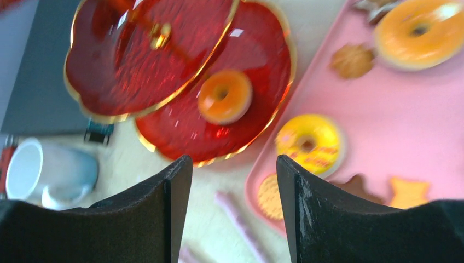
### Pulling the yellow doughnut at 309,139 toward the side edge of the photo it's closest to: left or right?
right

### To make the lilac-handled utensil at 222,198 bump the yellow doughnut at 309,139 by a sideways shove, should the shove go leftward or rightward, as the camera sees it?
rightward

